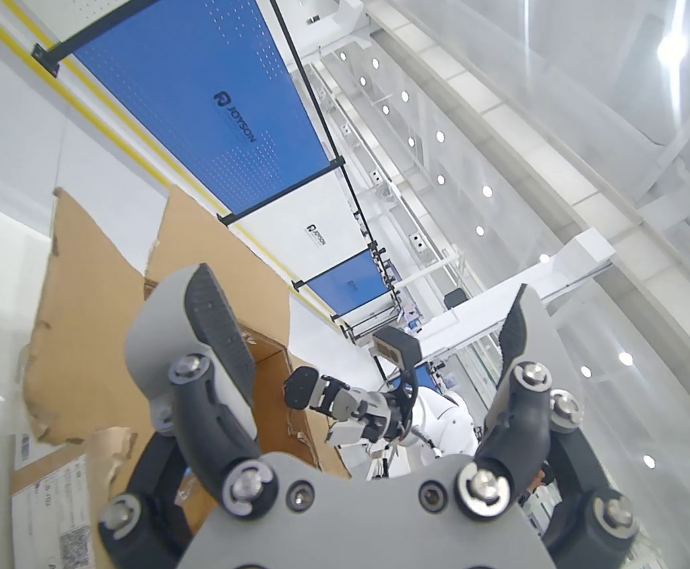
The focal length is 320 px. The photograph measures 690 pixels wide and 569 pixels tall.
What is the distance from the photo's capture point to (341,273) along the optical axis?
4.135 metres

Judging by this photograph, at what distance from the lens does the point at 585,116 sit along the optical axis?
6.277 meters

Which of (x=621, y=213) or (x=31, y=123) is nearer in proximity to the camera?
(x=31, y=123)

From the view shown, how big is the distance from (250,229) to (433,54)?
8.654m

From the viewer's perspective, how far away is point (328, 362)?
3.977 metres

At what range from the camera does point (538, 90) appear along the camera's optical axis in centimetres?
692.5

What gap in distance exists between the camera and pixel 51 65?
5.042 feet

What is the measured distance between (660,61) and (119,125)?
25.169 feet

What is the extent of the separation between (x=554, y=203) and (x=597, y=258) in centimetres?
189.7

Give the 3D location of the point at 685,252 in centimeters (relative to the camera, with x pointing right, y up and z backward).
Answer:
(718.3, 66.6, -576.9)

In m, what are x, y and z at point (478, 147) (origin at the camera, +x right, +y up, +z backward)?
(3.710, 3.806, -8.357)

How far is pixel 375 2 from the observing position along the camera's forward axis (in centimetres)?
911.9

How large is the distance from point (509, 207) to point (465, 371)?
464.6cm

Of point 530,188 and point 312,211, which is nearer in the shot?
point 312,211

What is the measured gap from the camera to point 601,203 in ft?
21.339

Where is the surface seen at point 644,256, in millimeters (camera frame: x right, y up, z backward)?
(6307, 572, -5974)

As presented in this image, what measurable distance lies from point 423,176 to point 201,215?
10389mm

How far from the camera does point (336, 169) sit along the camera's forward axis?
2671 millimetres

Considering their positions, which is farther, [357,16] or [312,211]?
[357,16]

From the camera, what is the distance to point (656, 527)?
20.290 ft

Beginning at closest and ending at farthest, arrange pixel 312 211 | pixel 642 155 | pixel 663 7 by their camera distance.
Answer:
pixel 312 211 → pixel 663 7 → pixel 642 155

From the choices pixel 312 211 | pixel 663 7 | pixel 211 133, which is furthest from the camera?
pixel 663 7

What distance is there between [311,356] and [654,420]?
828.7 cm
